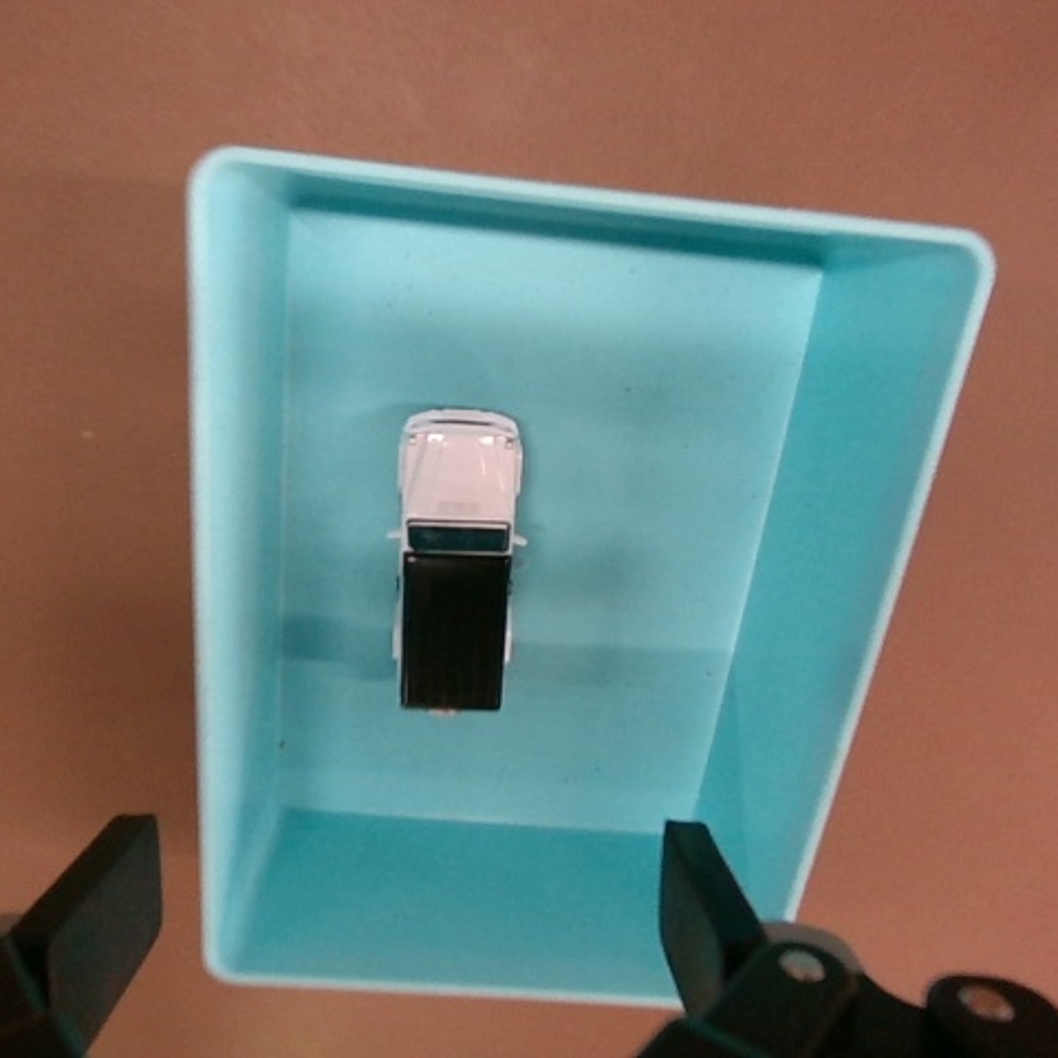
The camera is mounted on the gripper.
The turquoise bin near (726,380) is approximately 23.8 cm in width.
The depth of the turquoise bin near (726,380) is 36.6 cm.
